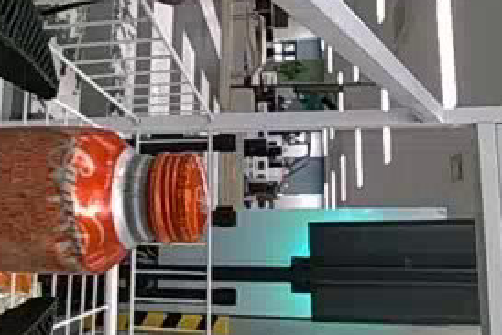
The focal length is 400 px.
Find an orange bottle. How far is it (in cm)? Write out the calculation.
Position in the image: (0, 204)
Opposite edges: (46, 127), (46, 271)
Apparent size = 271 - 127 = 144 px
Actual size ≈ 6.0 cm
Distance from the camera = focal length * actual size / apparent size = 400 * 6.0 / 144 = 16.7 cm
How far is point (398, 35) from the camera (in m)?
5.278
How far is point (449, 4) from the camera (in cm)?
384.4
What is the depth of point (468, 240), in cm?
122.1
